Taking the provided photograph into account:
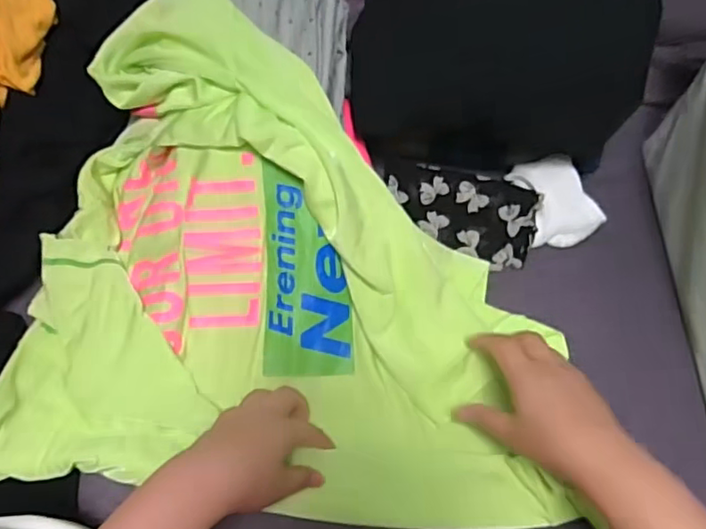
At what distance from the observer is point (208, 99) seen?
0.575 meters

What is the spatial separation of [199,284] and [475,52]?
1.285ft

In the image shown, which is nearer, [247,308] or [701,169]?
[247,308]

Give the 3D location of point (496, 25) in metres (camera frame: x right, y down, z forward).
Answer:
(0.153, -0.257, 0.677)

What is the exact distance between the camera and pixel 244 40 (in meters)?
0.570

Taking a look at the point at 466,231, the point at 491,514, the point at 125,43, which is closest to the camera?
the point at 491,514

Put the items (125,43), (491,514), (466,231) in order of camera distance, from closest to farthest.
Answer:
1. (491,514)
2. (125,43)
3. (466,231)

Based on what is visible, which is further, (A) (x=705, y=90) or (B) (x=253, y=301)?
(A) (x=705, y=90)

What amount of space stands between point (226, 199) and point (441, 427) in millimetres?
300

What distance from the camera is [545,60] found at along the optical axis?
0.681 metres

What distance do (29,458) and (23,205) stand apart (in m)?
0.261

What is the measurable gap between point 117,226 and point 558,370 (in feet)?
1.538

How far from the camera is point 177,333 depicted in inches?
22.57

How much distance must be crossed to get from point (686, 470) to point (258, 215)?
19.06 inches

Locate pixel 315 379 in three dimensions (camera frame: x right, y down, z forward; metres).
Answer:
(-0.038, 0.116, 0.596)

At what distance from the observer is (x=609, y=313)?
0.667 metres

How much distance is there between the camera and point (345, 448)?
55.0cm

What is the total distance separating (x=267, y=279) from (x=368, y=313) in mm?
104

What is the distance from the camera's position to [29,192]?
618 mm

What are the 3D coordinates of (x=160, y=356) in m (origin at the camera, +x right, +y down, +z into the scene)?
(-0.187, 0.089, 0.567)

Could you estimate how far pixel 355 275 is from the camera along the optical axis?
0.574m

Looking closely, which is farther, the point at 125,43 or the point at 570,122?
the point at 570,122

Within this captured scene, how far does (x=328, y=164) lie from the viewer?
0.548 m
